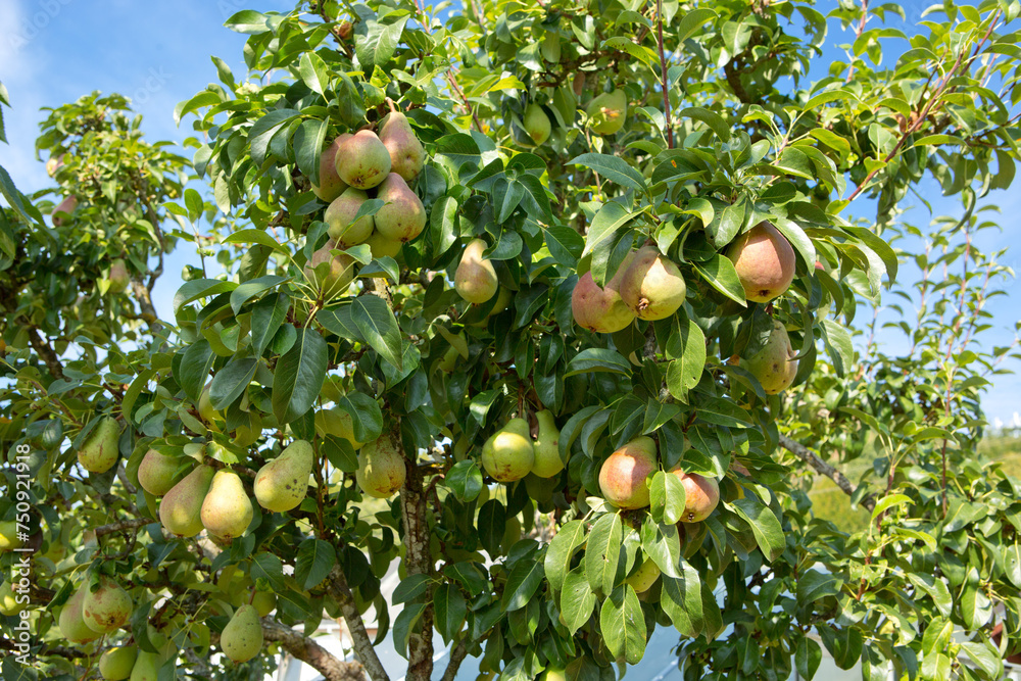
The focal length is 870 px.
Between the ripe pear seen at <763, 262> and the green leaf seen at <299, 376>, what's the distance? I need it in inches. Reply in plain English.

The distance separating the ripe pear seen at <763, 262> and the green leaf seen at <299, 376> is roughly 18.1 in.

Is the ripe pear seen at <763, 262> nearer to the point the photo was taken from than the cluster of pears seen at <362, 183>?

Yes

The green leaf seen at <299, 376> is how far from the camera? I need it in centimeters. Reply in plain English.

Measured from the camera, the green leaf seen at <299, 376> is 83.7 cm away.

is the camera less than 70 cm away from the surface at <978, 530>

No

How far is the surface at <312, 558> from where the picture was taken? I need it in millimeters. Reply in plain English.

The z-distance from the camera to the surface at <312, 558> is 1094 mm.

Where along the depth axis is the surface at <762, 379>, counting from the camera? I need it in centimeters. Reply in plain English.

The surface at <762, 379> sits 96.7 cm from the camera.

